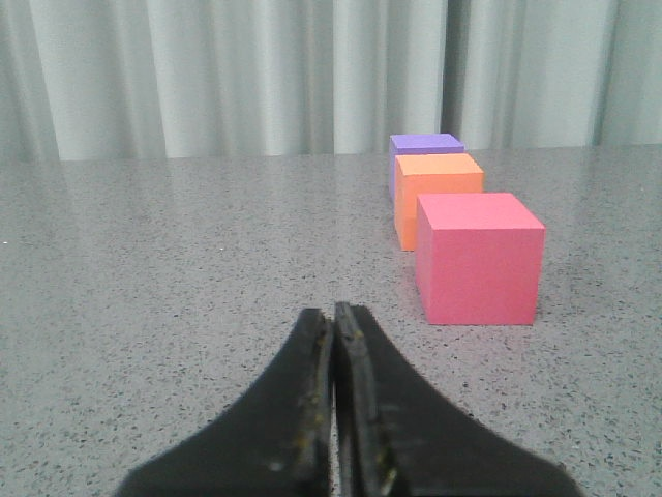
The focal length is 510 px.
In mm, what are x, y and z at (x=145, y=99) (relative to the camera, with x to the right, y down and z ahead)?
(-253, -170, 692)

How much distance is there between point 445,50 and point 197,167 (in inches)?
14.37

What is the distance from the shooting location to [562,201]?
1.619 ft

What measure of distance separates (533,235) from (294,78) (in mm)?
483

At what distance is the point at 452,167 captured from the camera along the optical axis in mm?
387

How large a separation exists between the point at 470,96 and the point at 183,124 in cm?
39.0

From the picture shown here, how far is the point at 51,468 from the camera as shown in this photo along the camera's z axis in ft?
0.679

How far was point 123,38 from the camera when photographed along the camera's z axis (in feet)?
2.191

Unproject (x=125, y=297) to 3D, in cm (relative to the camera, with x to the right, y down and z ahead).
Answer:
(-13.6, 4.8, 33.7)

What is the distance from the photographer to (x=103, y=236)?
1.442 ft

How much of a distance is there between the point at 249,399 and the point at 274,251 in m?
0.325

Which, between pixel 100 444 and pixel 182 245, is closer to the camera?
pixel 100 444

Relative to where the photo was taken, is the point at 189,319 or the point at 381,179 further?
the point at 381,179

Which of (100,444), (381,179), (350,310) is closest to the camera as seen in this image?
(350,310)

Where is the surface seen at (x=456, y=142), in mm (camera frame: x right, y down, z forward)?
(117, -78, 477)

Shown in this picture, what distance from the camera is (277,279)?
356 millimetres

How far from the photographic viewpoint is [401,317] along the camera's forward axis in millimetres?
305

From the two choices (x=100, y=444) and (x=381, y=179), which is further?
(x=381, y=179)

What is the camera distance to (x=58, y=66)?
648 millimetres

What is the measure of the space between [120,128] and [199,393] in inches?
22.00

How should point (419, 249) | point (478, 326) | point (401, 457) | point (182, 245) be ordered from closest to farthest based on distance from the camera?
point (401, 457)
point (478, 326)
point (419, 249)
point (182, 245)

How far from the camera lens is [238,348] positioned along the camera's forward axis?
0.919 ft

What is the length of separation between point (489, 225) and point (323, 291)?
11.8 cm
